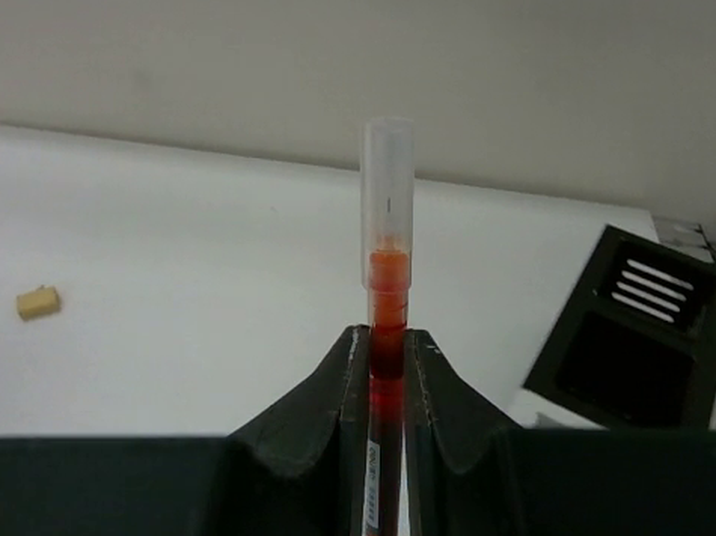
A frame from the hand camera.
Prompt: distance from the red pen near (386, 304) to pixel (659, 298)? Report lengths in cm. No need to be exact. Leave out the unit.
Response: 40

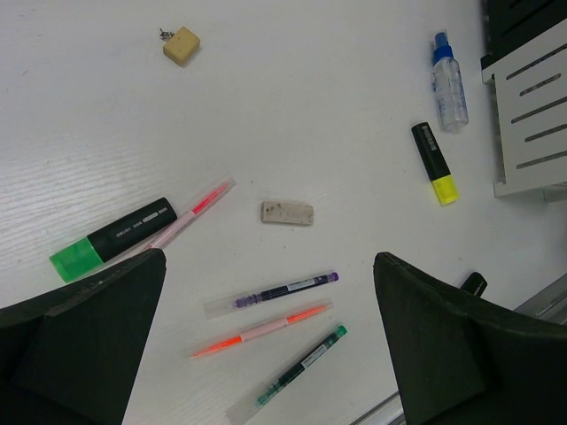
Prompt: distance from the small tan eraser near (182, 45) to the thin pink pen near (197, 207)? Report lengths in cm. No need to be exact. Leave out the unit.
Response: 16

